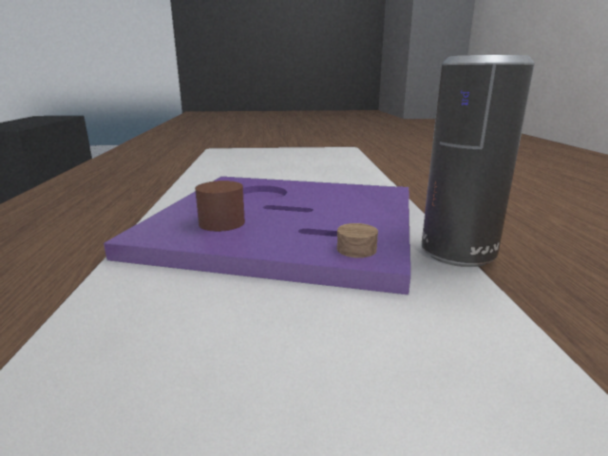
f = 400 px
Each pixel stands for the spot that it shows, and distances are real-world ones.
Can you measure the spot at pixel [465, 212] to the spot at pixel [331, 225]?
99 mm
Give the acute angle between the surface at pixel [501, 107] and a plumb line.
0 deg
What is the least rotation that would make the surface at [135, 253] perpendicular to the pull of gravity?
90 deg
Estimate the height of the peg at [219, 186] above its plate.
30 mm
